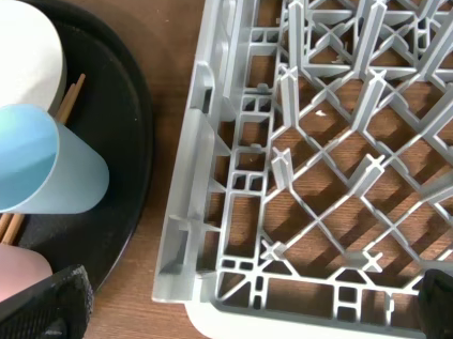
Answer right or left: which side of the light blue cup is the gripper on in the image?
right
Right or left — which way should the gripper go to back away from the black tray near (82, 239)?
right
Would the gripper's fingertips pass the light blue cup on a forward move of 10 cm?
no
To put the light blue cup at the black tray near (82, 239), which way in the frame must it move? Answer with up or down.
down
